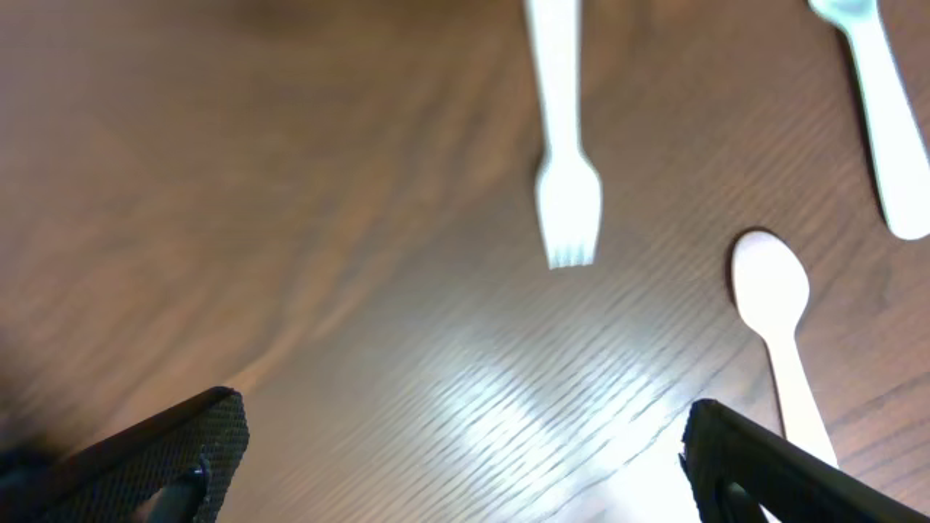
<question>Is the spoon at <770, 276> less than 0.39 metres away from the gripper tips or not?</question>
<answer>yes</answer>
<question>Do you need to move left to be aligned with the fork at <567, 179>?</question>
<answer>no</answer>
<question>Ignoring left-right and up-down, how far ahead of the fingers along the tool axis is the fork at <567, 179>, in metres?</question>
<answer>around 0.144 metres</answer>
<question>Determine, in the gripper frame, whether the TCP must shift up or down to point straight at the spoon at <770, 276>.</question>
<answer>down</answer>
